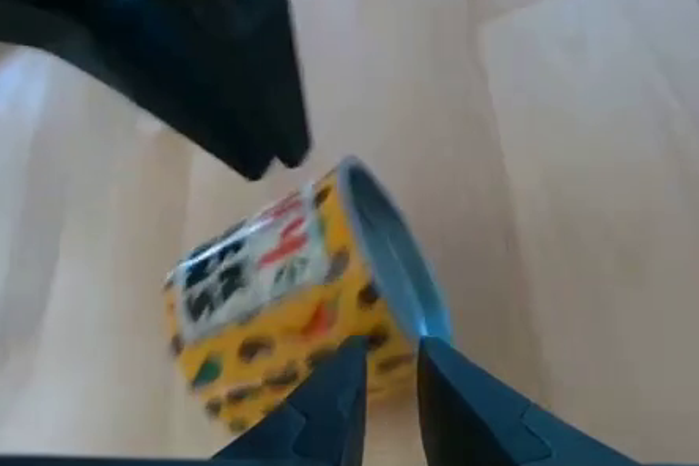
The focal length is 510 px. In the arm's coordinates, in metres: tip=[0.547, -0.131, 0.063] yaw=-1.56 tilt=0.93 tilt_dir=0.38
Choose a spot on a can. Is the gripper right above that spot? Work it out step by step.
Can: pixel (310, 276)
Spot straight below the gripper: (409, 376)
Error right in the picture ≈ -0.015 m
Error up in the picture ≈ 0.020 m
Picture right, in the arm's axes = (cos(yaw), sin(yaw)) = (cos(-1.56), sin(-1.56)) = (0.011, -1.000)
Picture up, in the arm's axes = (-sin(yaw), cos(yaw)) = (1.000, 0.011)
Move = error right * picture right + error up * picture up = -0.015 * (0.011, -1.000) + 0.020 * (1.000, 0.011) = (0.020, 0.015) m
New position = tip + move = (0.547, -0.131) + (0.020, 0.015) = (0.567, -0.116) m
Distance to move = sqrt(0.020^2 + 0.015^2) = 0.025 m
Lined up (within 0.02 m)? 0.025 >= 0.02, so no
